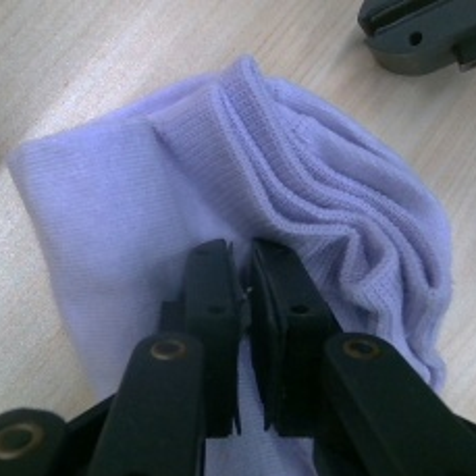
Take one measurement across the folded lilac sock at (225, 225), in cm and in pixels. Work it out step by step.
Real size ≈ 8.1 cm
Edges: (37, 230), (445, 220)
Size in pixels = sqrt((445 - 37)^2 + (230 - 220)^2) = 408 px
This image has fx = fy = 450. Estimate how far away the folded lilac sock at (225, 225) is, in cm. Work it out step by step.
Distance from the camera = focal length * real size / size in pixels = 450 * 8.1 / 408 = 8.9 cm
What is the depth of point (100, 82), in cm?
11.2
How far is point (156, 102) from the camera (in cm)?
11.0
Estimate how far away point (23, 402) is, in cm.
10.7
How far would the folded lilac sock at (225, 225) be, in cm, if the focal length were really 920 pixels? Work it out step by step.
Distance from the camera = focal length * real size / size in pixels = 920 * 8.1 / 408 = 18.3 cm
